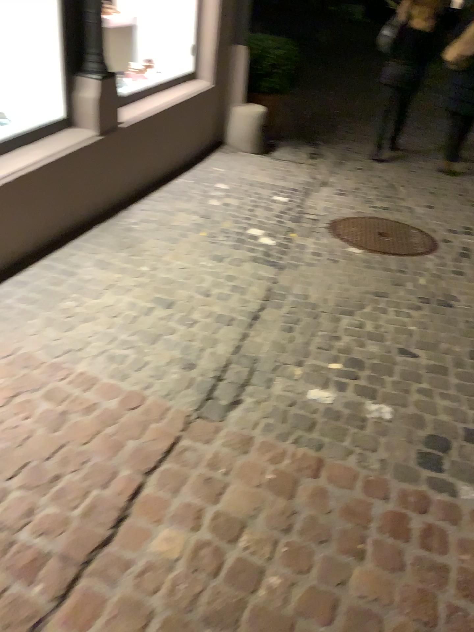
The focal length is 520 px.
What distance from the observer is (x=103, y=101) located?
9.94 feet

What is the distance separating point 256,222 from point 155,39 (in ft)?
6.79

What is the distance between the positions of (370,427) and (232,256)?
1474 millimetres

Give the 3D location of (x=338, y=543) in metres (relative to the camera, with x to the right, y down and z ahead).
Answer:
(0.28, 0.64, 1.42)

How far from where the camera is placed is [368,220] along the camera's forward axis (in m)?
3.86

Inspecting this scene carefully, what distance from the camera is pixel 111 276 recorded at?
260cm

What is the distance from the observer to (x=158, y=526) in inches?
56.1

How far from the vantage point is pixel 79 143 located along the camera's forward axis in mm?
2854

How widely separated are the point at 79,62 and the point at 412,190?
121 inches

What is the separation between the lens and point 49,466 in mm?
1536

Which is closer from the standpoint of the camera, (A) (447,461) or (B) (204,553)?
(B) (204,553)

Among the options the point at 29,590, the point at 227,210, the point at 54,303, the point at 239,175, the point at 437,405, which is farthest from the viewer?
the point at 239,175

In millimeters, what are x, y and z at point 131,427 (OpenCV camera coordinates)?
(-349, 392, 1729)

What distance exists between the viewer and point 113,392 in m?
1.86

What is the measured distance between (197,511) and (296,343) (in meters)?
1.00

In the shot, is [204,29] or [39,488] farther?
[204,29]

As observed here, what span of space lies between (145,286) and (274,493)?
1334mm

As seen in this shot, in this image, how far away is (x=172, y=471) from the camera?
1.59 meters

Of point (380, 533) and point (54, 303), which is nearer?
point (380, 533)

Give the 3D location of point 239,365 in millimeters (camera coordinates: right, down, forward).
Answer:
(14, 228, 2115)

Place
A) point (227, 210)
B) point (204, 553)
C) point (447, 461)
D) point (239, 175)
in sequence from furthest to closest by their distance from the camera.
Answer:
point (239, 175)
point (227, 210)
point (447, 461)
point (204, 553)

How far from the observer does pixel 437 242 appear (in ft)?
11.9

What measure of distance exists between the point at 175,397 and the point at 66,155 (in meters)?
1.56
